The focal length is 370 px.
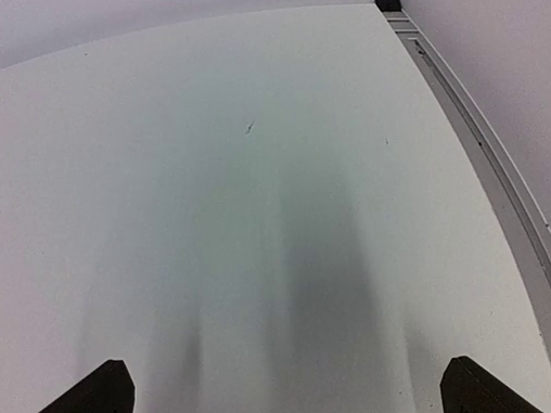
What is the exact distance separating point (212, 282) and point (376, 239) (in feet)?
0.281

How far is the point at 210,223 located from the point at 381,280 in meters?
0.094

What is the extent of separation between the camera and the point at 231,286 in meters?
0.177

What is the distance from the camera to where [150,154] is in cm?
23.9

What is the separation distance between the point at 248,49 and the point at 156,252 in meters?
0.206

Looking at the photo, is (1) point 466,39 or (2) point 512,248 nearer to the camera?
(2) point 512,248

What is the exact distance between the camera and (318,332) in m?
0.159

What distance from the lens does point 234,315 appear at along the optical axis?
168 mm

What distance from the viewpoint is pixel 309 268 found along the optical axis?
0.179m

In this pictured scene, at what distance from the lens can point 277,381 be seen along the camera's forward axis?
0.148 m

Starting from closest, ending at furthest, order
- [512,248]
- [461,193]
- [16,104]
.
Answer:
[512,248], [461,193], [16,104]

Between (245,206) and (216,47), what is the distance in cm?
18.9

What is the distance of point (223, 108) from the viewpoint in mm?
260

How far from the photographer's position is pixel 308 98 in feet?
0.853

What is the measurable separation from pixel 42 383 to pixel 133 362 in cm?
5.4

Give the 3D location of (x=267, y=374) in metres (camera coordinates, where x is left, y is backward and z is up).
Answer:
(0.004, -0.150, -0.072)

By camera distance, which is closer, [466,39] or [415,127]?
[415,127]

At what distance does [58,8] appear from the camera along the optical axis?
1.134ft

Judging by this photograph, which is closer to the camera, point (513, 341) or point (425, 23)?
point (513, 341)

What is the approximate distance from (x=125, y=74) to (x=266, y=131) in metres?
0.165

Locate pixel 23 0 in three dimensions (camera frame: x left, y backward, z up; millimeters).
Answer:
(303, -326, 241)

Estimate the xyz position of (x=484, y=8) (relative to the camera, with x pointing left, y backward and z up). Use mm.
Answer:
(-160, -228, 153)

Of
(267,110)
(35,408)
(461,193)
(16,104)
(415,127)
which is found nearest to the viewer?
(35,408)
